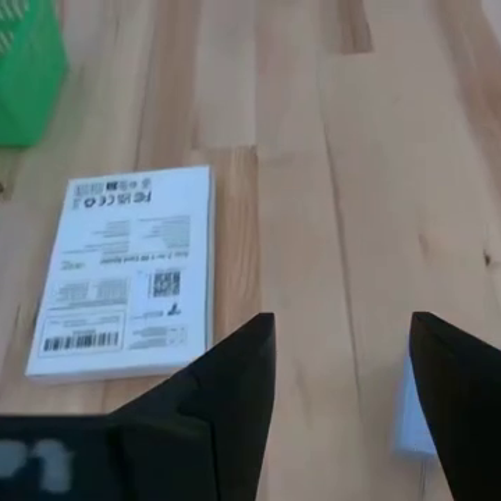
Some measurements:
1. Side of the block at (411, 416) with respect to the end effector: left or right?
Going by the photo, right.
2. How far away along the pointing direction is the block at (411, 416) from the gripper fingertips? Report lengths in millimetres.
Roughly 56 millimetres ahead of the tips.
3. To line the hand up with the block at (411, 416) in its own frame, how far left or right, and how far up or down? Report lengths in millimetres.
You'd move 33 millimetres right and 71 millimetres down.
